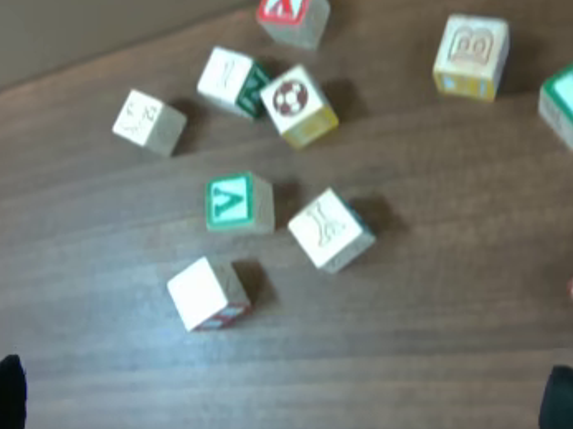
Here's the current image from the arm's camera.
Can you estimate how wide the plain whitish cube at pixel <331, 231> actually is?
about 3.2 cm

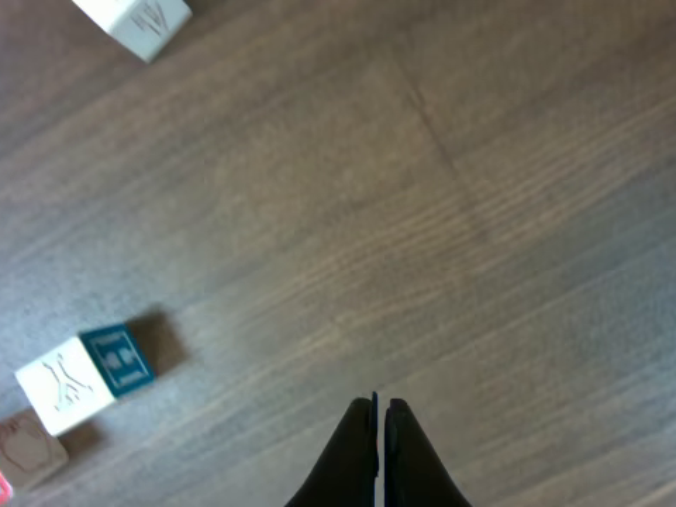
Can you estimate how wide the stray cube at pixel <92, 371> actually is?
about 2.8 cm

